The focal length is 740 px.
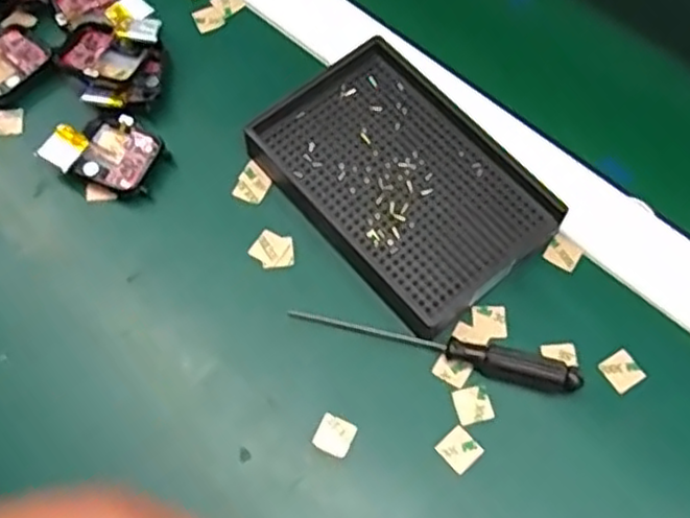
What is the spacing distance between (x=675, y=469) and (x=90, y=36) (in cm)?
35.4

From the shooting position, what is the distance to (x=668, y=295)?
1.163ft

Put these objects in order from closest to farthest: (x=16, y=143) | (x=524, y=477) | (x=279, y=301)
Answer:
(x=524, y=477) → (x=279, y=301) → (x=16, y=143)

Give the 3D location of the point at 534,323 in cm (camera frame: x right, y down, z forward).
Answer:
(9.0, 3.0, 34.8)

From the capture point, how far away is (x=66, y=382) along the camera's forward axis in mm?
335

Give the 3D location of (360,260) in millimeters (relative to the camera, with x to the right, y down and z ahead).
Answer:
(7, 1, 351)

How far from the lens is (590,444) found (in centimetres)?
32.6

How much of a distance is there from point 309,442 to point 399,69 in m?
0.198

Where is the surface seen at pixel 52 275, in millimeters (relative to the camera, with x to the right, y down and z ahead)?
(-139, 8, 351)

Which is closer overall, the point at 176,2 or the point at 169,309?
the point at 169,309

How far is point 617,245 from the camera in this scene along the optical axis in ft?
1.199

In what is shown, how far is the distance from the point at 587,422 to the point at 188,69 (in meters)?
0.275

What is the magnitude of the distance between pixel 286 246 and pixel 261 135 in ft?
0.191

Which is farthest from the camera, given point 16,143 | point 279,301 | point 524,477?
point 16,143

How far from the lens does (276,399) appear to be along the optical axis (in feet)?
1.085

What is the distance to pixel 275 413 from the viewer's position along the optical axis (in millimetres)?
328

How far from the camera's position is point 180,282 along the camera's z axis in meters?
0.352

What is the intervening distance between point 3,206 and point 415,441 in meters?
0.234

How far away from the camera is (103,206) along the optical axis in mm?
371

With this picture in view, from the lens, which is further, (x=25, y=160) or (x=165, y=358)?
(x=25, y=160)

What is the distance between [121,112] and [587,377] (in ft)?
0.860

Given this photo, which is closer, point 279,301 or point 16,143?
point 279,301

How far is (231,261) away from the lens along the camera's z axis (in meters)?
0.358
